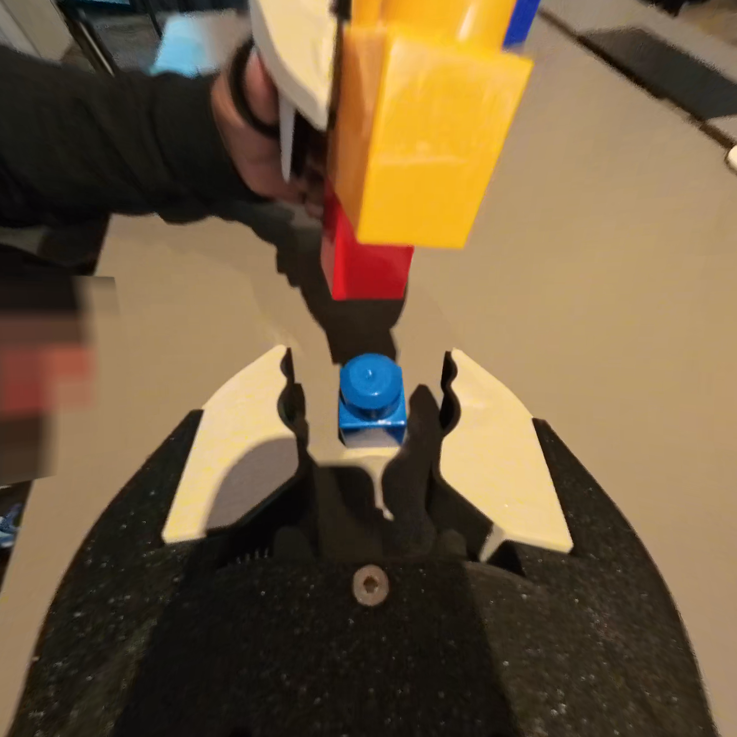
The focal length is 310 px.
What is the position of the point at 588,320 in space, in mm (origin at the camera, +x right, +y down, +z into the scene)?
(150, -33, 211)

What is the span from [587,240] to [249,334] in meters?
0.272

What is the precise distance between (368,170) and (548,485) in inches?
3.17

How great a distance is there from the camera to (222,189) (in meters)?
0.240

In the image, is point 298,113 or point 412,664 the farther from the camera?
point 298,113

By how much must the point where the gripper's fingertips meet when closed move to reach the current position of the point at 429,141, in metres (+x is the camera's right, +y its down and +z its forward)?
(0.014, -0.038, -0.076)

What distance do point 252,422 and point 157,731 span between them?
55mm

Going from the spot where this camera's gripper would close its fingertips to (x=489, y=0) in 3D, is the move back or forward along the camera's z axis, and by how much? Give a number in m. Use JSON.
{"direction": "back", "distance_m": 0.086}

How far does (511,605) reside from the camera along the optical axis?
0.047 m

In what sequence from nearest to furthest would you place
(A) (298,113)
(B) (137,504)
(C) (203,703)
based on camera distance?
(C) (203,703)
(B) (137,504)
(A) (298,113)

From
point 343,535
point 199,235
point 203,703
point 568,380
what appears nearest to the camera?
point 203,703

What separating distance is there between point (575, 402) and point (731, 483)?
0.079 meters

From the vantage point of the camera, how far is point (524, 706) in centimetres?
3.8

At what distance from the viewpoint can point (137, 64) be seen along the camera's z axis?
2404 mm

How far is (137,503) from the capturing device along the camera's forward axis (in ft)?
0.209

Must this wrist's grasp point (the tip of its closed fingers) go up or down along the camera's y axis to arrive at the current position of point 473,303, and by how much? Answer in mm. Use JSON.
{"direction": "up", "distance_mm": 36}

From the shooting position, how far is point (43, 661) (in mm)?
44

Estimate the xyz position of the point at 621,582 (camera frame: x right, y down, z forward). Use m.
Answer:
(0.043, 0.036, 0.053)

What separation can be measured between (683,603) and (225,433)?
20.6cm

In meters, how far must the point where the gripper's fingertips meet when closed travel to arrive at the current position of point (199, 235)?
0.214

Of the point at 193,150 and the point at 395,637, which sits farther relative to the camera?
the point at 193,150

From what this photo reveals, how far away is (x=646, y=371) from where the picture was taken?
192 millimetres

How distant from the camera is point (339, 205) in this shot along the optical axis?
106mm

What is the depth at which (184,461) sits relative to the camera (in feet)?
0.239

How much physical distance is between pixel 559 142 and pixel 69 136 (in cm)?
43.2

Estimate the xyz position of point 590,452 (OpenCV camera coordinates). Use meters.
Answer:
(0.122, 0.046, 0.170)

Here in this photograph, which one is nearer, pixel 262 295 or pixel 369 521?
pixel 369 521
